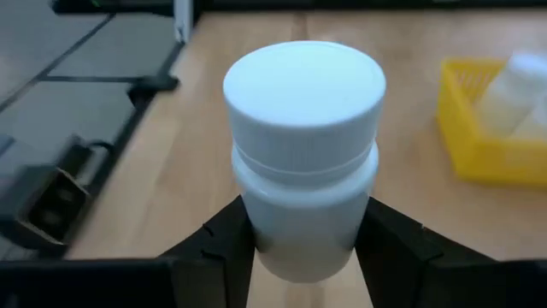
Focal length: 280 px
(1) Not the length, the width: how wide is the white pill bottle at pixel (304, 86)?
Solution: About 36 mm across.
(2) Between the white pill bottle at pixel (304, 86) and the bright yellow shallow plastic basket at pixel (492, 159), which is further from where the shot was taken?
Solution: the bright yellow shallow plastic basket
